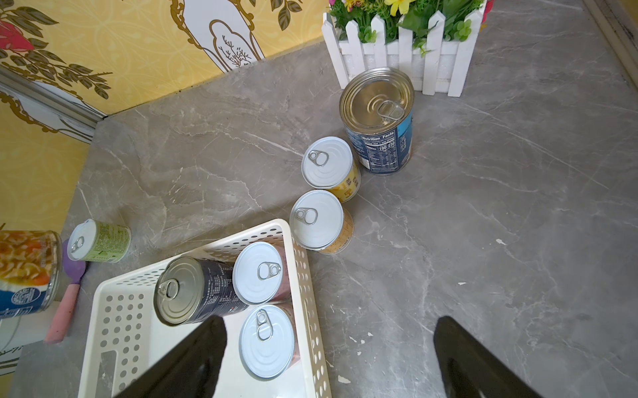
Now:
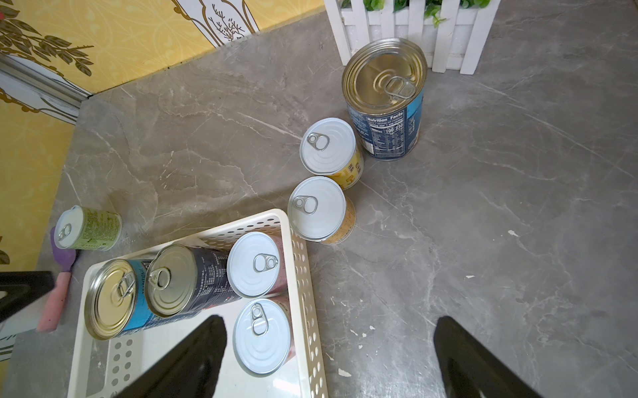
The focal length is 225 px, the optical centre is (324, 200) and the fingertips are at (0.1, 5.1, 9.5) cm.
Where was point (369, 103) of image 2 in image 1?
[364, 124]
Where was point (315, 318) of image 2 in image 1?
[317, 323]
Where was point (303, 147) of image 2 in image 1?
[304, 163]
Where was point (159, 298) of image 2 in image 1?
[167, 307]
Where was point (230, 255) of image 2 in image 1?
[236, 264]
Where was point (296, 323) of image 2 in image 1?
[300, 327]
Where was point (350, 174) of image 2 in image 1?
[347, 188]
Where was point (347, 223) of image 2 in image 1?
[345, 233]
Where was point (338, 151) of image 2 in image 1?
[337, 166]
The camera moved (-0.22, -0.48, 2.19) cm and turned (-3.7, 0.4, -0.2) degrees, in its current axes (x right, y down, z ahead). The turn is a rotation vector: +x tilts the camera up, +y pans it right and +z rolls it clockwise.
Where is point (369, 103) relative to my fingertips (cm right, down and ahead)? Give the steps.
Match in image 1: (364, 124)
Lens distortion: small
Corrected for the turn = (364, 124) rotated by (3.7, -0.4, 0.2) degrees = (364, 108)
Parallax in x = 364 − 369 = -5 px, too small to triangulate
Depth by eye ≈ 23.4 cm
Right of the camera ≈ 4.7 cm
Down from the camera ≈ -9.4 cm
From the fingertips = (right, down, depth) − fingertips = (4.7, -9.4, 23.4) − (0.1, 5.1, 9.5) = (4.6, -14.5, 13.9) cm
Would the fingertips close on that exact spot? no
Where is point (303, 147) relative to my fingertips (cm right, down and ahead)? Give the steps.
Match in image 1: (304, 163)
Lens distortion: small
Corrected for the turn = (304, 163) rotated by (3.7, -0.4, 0.2) degrees = (302, 148)
Parallax in x = 302 − 303 = -1 px, too small to triangulate
Depth by eye ≈ 30.1 cm
Right of the camera ≈ -2.8 cm
Down from the camera ≈ -6.6 cm
From the fingertips = (right, down, depth) − fingertips = (-2.8, -6.6, 30.1) − (0.1, 5.1, 9.5) = (-2.9, -11.7, 20.6) cm
Would the fingertips close on that exact spot? no
